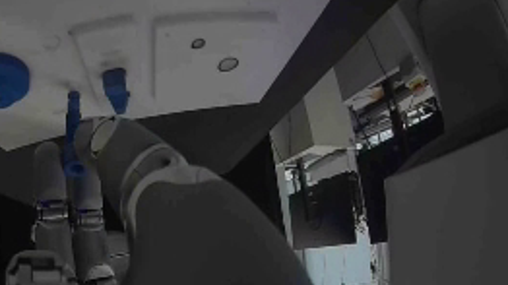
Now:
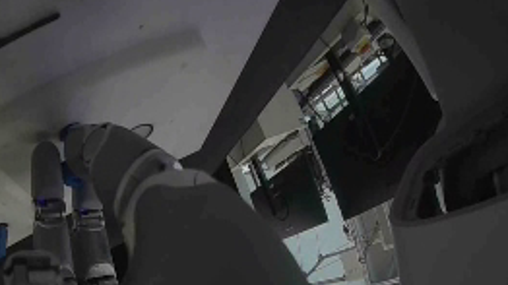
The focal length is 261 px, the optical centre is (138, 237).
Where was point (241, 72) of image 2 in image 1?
[295, 51]
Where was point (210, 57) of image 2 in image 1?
[278, 32]
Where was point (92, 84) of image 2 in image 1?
[218, 22]
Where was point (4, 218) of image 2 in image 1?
[129, 90]
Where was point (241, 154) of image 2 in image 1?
[287, 152]
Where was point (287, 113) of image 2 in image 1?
[339, 128]
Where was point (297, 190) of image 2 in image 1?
[333, 207]
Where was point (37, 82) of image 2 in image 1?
[193, 10]
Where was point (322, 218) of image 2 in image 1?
[352, 240]
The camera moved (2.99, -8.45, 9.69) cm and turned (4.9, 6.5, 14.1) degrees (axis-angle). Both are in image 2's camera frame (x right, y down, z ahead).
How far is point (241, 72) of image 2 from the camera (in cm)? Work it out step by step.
Same point in image 1: (295, 51)
Lens distortion: too large to triangulate
Depth ~ 16.5 cm
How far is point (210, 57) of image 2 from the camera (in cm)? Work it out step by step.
Same point in image 1: (278, 32)
Lens distortion: too large to triangulate
Depth ~ 13.2 cm
